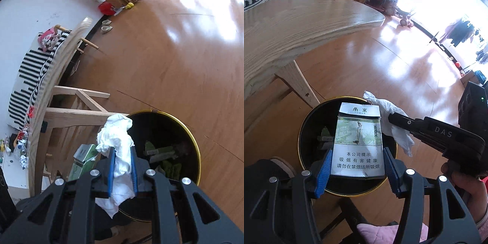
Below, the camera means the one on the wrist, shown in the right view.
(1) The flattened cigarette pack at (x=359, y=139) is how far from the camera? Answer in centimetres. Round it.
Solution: 12 centimetres
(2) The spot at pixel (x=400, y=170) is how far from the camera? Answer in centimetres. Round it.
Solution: 8 centimetres
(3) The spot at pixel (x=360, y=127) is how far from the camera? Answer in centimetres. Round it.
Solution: 13 centimetres
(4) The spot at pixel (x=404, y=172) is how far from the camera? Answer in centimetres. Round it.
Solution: 7 centimetres
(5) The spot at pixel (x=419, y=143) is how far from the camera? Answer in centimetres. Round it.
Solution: 68 centimetres
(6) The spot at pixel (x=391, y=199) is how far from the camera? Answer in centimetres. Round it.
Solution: 52 centimetres
